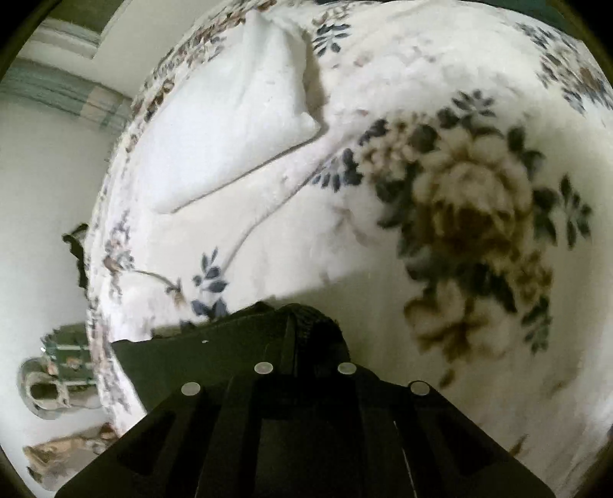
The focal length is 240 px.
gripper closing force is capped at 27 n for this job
Tell me how much more distant the spot at (197, 176) is than the spot at (295, 301). Report lengths in inches. 2.0 inches.
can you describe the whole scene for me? the view looks down on a cream fabric surface printed with big flowers and dark leaves, with a plain white cloth-like item near the top and a dark cloth by the black gripper at the bottom. off to the left there's a pale floor with a few things on it, including something green.
please estimate depth for the white pillow seen at (230, 126)
Report lengths in inches. About 7.8 inches.
I'm trying to tell which is farther from the camera, the spot at (258, 129) or the spot at (396, 274). The spot at (258, 129).
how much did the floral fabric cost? can't tell from the photo
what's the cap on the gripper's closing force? 27 n
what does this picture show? a gripper reaching over a piece of dark cloth on a pale, flower-patterned fabric surface, with a plain white cloth-like item further back.
